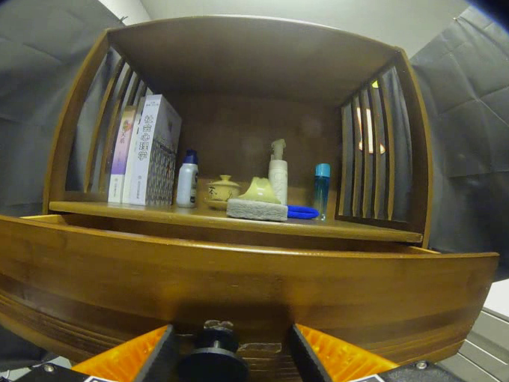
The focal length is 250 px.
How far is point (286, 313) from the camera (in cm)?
14.3
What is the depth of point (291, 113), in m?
0.601
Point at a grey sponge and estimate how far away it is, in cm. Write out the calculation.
Location: (245, 209)
Opposite edges: (227, 207), (287, 213)
Size in the image = sqrt((287 - 227)^2 + (213 - 207)^2) = 60 px
Actual size: about 7.2 cm
Distance from the camera = focal length * actual size / size in the image = 250 * 7.2 / 60 = 30.0 cm
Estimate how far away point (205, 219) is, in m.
0.275
